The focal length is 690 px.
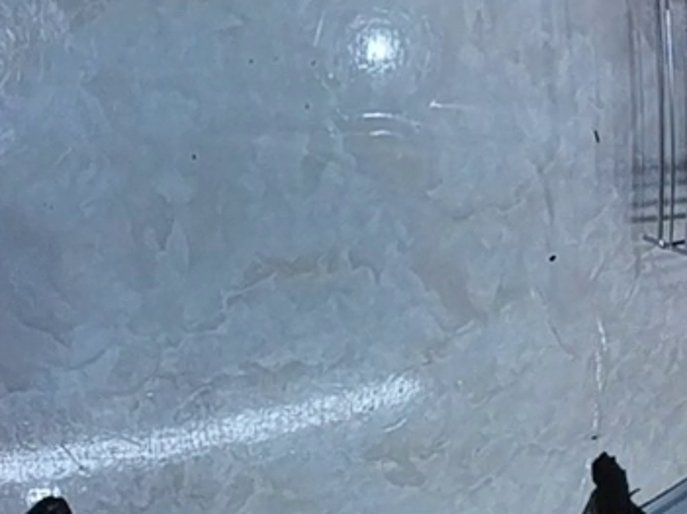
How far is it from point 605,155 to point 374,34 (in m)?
0.186

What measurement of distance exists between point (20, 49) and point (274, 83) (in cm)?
11.3

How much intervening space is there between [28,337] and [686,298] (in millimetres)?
453

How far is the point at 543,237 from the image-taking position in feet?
1.304

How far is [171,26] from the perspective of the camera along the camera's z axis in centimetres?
27.4

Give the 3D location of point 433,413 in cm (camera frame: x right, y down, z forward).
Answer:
(4.9, 8.6, 37.3)

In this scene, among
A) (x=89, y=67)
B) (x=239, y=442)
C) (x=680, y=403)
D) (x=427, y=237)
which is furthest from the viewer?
(x=680, y=403)

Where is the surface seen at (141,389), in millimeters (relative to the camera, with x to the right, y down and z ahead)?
(-87, 59, 290)

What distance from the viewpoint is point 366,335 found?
34.4 cm

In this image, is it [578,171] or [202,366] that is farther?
[578,171]

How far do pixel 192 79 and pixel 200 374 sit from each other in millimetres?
130

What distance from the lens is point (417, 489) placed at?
0.376m

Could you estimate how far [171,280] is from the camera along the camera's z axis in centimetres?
29.0

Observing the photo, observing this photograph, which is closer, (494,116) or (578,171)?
(494,116)

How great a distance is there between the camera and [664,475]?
0.514 metres

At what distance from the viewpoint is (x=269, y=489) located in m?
0.329

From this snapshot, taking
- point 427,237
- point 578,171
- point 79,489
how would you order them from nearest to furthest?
point 79,489
point 427,237
point 578,171

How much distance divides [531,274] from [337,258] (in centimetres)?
13.1

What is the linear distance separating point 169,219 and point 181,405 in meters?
0.084

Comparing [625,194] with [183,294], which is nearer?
[183,294]

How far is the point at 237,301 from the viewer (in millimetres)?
307

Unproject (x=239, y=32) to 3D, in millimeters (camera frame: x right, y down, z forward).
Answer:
(-45, -98, 289)

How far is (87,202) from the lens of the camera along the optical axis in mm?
268
